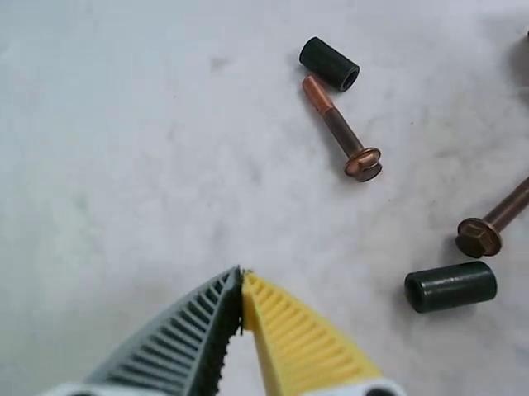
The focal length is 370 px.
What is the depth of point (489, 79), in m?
0.247
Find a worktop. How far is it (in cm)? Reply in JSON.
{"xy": [125, 124], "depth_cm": 23.5}
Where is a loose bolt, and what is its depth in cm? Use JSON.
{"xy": [340, 127], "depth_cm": 22.1}
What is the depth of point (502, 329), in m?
0.181
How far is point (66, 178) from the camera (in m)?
0.221
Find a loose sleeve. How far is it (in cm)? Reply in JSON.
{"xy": [330, 63], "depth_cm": 23.9}
